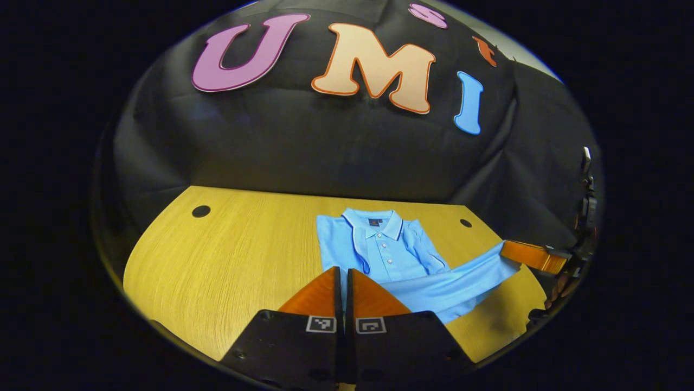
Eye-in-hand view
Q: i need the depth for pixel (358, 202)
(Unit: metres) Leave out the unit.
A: 0.508
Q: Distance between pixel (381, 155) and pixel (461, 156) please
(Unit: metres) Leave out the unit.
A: 0.308
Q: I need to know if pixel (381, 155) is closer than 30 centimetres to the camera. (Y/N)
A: N
